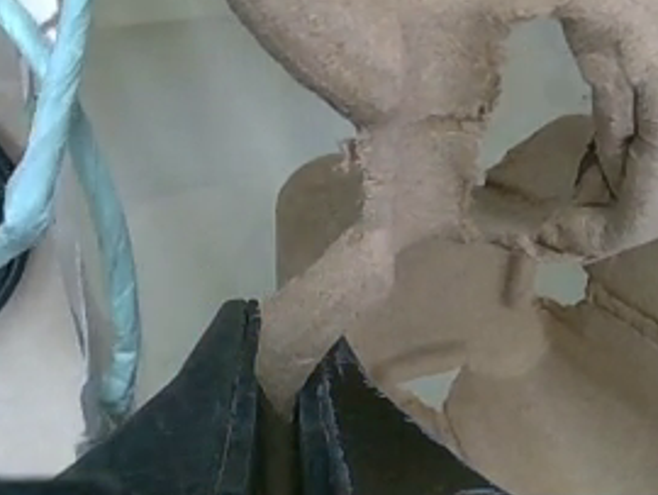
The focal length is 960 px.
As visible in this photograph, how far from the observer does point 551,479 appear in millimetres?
155

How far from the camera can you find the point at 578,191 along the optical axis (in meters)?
0.11

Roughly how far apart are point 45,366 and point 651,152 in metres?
0.31

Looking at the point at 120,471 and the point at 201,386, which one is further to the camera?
the point at 201,386

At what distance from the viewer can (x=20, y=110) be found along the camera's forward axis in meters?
0.36

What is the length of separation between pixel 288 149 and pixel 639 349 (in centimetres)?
25.0

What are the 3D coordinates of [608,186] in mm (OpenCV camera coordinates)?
(31, -7, 107)

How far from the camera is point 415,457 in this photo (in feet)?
0.28

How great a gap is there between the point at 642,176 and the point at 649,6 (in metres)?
0.02

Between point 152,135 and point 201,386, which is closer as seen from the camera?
point 201,386

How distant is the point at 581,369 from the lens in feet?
0.52

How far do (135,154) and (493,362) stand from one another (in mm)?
240

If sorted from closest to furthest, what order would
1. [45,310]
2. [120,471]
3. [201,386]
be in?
1. [120,471]
2. [201,386]
3. [45,310]

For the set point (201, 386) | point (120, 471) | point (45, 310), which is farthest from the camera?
point (45, 310)

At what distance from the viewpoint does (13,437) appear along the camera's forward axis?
1.195ft

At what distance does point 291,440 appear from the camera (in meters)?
0.11

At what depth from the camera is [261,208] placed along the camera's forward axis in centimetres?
38.6

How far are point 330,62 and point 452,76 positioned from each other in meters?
0.01

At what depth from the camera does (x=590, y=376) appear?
0.16 meters

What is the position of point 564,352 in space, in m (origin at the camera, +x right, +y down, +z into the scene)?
(0.038, 0.017, 0.160)

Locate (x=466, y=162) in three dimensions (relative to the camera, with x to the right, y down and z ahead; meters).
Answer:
(0.015, -0.009, 0.104)
